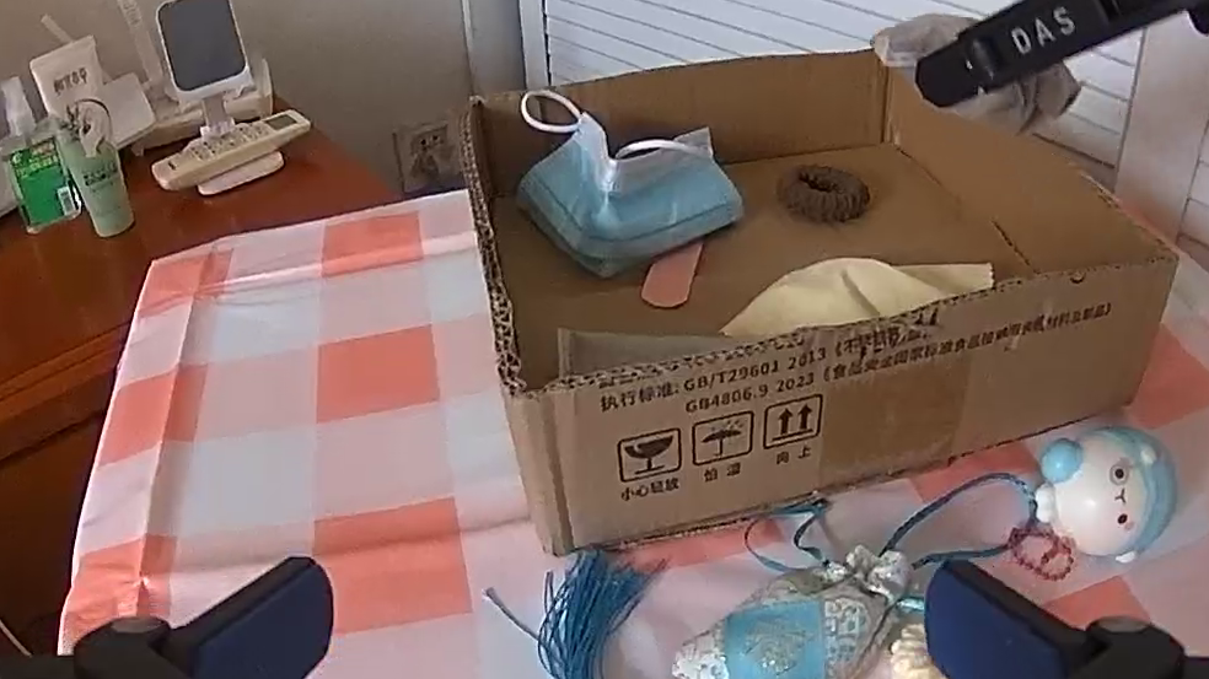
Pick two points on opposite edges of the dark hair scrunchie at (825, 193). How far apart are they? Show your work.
Real size ≈ 4.6 cm
Opposite edges: (781, 186), (870, 204)
Apparent size = √((870 - 781)² + (204 - 186)²) = 91 px
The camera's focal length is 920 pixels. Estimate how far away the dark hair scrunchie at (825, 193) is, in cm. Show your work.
Distance = focal length × real size / apparent size = 920 × 4.6 / 91 = 46.5 cm
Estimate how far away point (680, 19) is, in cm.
84.6
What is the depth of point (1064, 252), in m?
0.375
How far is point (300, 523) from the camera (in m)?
0.328
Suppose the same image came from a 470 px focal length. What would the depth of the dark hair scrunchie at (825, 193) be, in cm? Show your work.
Distance = focal length × real size / apparent size = 470 × 4.6 / 91 = 23.8 cm
